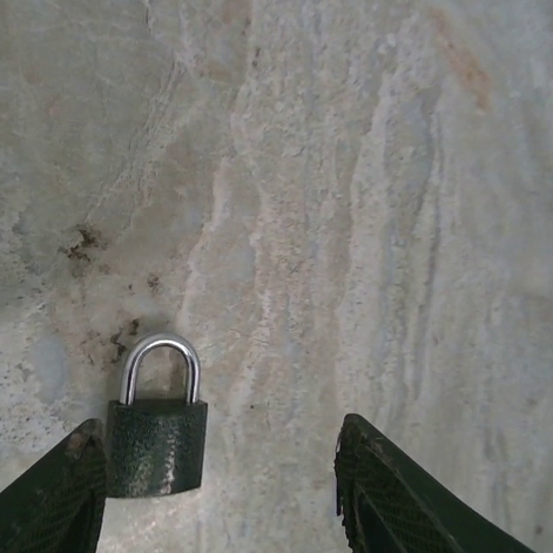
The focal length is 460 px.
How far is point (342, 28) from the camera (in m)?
0.187
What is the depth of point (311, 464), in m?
0.185
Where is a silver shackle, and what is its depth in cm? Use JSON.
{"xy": [163, 339], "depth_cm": 15.0}
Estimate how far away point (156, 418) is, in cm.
14.2
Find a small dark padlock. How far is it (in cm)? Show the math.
Position in the image: (155, 435)
Edge pixels: (157, 335), (157, 496)
Size in pixels = 496 - 335 = 161 px
True size ≈ 5.0 cm
Depth = focal length · true size / size in pixels = 460 · 5.0 / 161 = 14.3 cm
